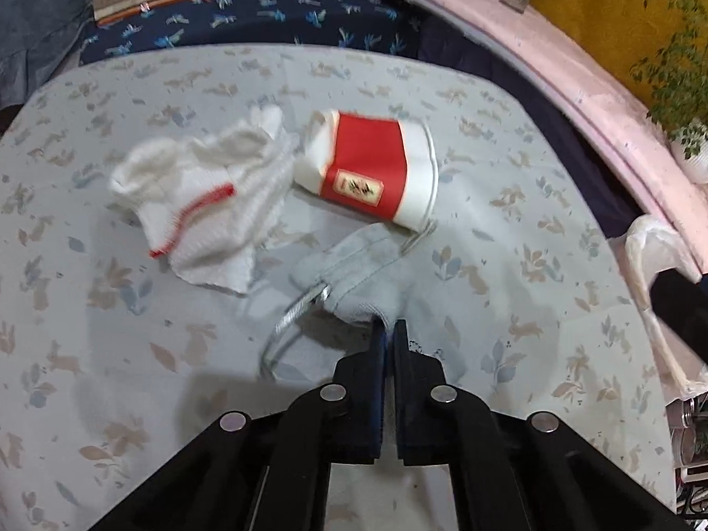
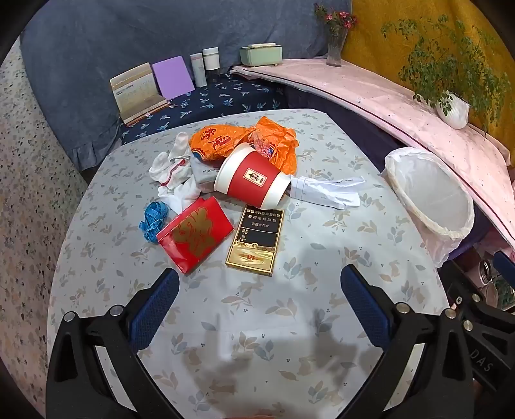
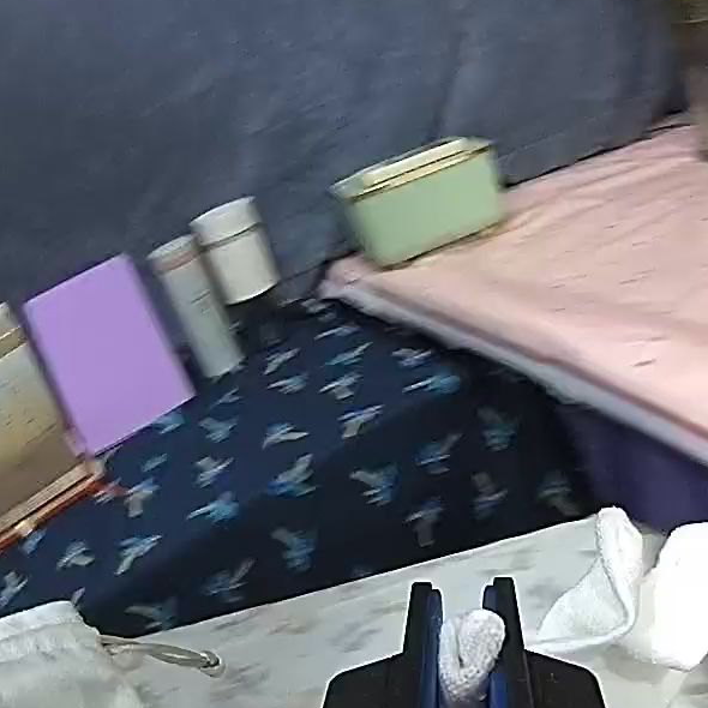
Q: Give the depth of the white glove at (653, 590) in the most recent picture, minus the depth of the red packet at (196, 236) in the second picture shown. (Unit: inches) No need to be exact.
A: -3 in.
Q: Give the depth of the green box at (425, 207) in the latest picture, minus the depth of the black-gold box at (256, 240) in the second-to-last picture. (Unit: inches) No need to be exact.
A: 25 in.
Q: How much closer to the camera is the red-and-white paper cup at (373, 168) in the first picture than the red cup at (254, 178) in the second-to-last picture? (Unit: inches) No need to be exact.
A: 2 in.
